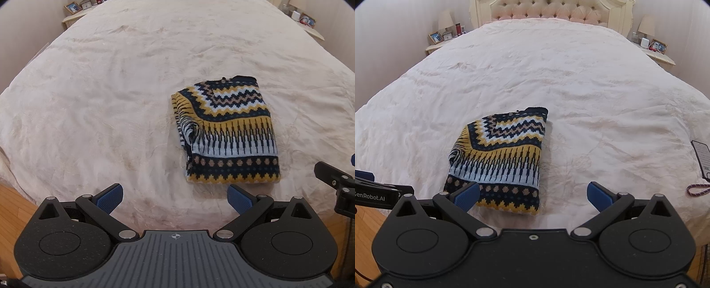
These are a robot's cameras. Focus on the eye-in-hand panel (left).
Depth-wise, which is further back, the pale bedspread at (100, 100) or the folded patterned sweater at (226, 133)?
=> The pale bedspread.
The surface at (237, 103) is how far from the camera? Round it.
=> Approx. 0.35 m.
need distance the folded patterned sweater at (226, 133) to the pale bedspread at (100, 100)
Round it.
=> Approx. 0.33 m.
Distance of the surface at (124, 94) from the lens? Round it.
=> Approx. 0.40 m.
